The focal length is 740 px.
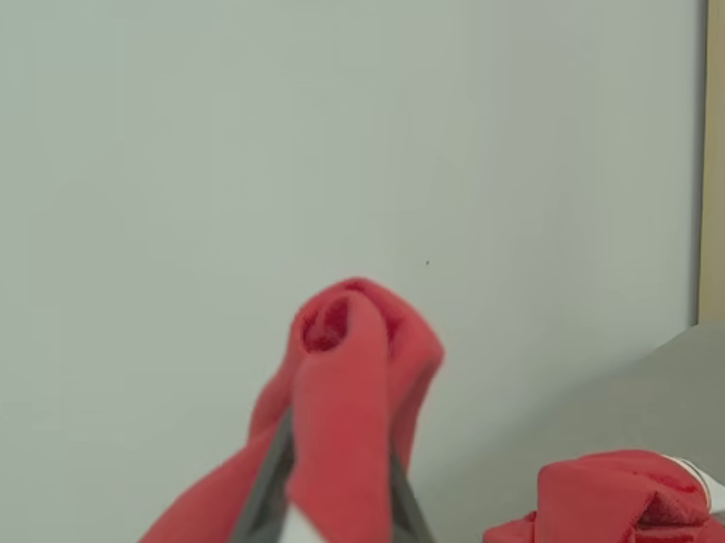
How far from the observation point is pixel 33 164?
561 mm

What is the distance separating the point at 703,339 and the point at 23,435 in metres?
1.021

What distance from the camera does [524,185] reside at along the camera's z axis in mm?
1070

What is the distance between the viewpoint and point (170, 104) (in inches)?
25.65

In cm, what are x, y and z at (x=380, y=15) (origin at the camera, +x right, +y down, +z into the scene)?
(1.9, -27.3, 84.0)

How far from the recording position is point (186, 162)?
666 mm

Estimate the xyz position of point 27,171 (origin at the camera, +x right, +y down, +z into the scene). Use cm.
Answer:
(-25.5, -7.6, 55.7)

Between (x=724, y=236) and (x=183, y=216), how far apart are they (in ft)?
3.799

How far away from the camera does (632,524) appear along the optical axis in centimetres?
47.7

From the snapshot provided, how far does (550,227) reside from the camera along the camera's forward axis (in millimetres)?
1132

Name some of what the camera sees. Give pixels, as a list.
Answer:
- red garment (348,338)

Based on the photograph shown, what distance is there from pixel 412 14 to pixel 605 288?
2.065 feet

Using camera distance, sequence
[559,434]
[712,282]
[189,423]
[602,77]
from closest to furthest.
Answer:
1. [189,423]
2. [559,434]
3. [602,77]
4. [712,282]

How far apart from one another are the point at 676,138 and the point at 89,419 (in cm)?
126.0

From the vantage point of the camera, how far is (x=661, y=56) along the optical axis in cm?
139.2

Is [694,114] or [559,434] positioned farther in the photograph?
[694,114]

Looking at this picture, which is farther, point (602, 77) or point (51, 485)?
point (602, 77)

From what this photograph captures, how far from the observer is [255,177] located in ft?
2.373
